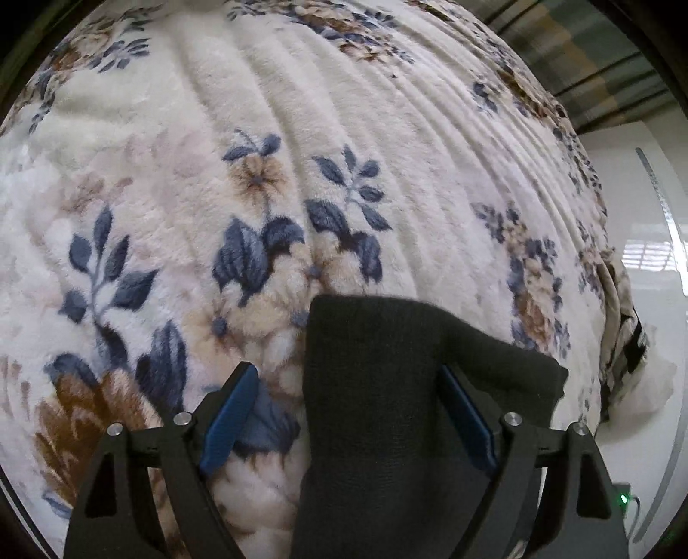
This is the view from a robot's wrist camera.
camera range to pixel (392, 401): 11.0 cm
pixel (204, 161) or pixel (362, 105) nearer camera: pixel (204, 161)
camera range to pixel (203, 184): 11.4 cm
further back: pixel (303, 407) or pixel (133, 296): pixel (303, 407)
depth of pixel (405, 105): 18.7 cm
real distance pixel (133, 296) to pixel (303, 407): 10.0 cm
